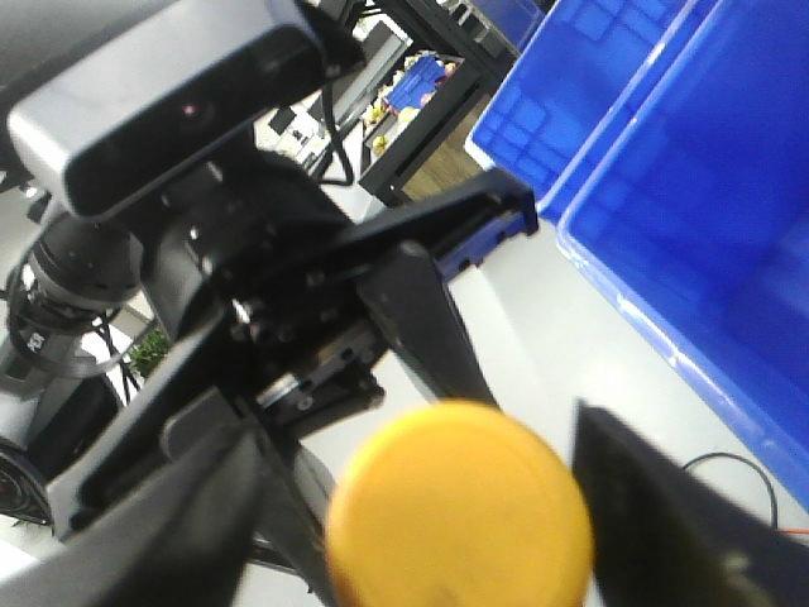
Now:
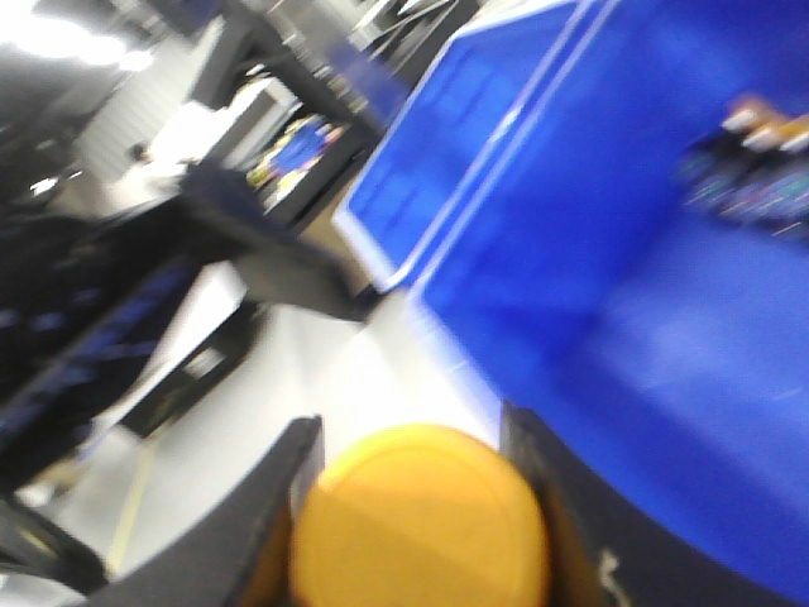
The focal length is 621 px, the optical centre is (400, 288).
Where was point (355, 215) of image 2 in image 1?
[484, 147]
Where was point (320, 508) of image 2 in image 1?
moved
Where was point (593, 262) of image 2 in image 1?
[770, 190]
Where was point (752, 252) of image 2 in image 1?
out of view
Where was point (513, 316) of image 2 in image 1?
[671, 251]
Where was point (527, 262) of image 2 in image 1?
[691, 190]
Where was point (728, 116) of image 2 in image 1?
out of view
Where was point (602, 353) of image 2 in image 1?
[775, 293]
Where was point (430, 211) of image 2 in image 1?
[563, 142]
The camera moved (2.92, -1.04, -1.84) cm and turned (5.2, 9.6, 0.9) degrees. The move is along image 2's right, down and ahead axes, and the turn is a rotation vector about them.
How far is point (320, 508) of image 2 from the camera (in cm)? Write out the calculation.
Same point in image 1: it moved, so can't triangulate
Depth ≈ 9.1 cm
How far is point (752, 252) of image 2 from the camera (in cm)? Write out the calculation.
Same point in image 1: out of view, so can't triangulate
Depth ≈ 46.0 cm
